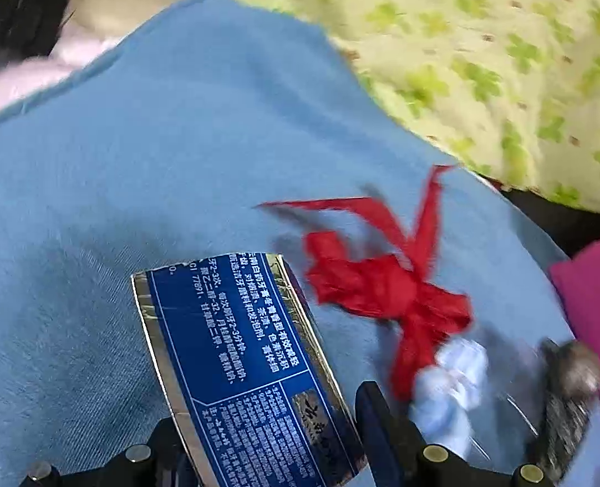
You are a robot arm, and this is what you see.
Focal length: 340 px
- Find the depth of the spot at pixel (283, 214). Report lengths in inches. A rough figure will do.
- 10 in
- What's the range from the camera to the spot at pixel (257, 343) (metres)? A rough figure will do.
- 0.10 m
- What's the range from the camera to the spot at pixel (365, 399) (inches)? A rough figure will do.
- 4 in
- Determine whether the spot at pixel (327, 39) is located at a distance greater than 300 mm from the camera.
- yep
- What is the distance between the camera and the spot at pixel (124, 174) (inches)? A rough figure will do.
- 9 in
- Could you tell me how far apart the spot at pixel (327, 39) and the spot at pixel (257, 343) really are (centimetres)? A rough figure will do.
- 50 cm
